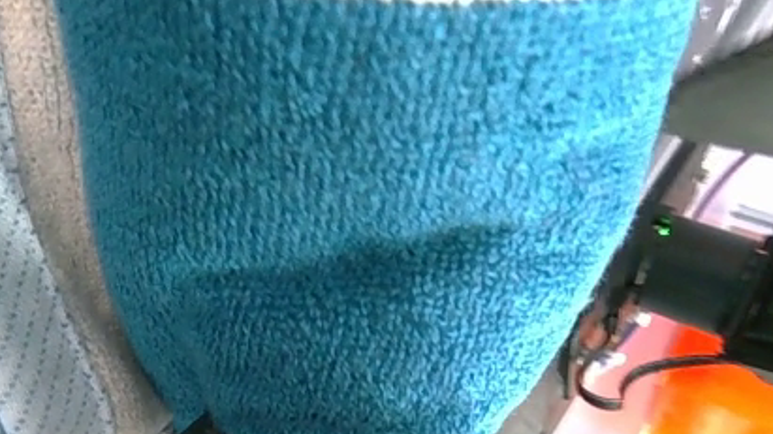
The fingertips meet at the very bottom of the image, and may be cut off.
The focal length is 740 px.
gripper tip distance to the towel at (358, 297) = 0.059m
